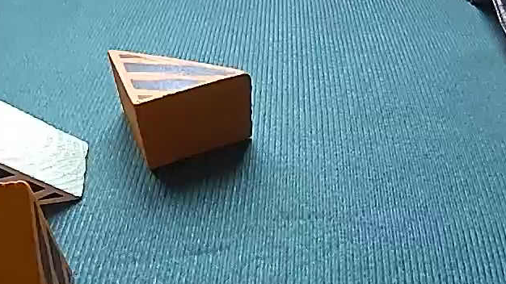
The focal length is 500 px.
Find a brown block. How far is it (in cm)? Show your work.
Pixel: (180, 106)
Endpoints: (124, 112), (246, 74)
Size in pixels = sqrt((246 - 124)^2 + (112 - 74)^2) = 128 px
Physical size: about 4.2 cm
Distance = focal length * physical size / size in pixels = 500 * 4.2 / 128 = 16.4 cm
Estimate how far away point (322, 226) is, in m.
0.155
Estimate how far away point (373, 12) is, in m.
0.245
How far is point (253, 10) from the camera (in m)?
0.248
